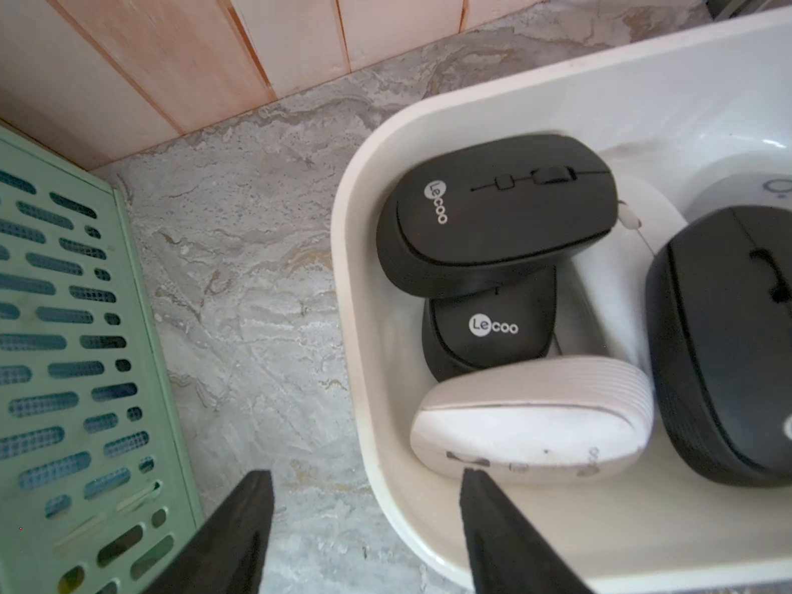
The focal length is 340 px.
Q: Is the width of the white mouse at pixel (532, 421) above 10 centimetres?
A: No.
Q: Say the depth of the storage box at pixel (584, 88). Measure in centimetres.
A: 12.7 centimetres.
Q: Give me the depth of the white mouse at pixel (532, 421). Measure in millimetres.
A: 123 millimetres.
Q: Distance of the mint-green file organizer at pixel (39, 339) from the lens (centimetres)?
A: 14.0 centimetres.
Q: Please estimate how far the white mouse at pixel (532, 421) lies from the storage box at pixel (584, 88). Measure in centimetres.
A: 11.9 centimetres.
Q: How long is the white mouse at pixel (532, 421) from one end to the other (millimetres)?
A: 90 millimetres.
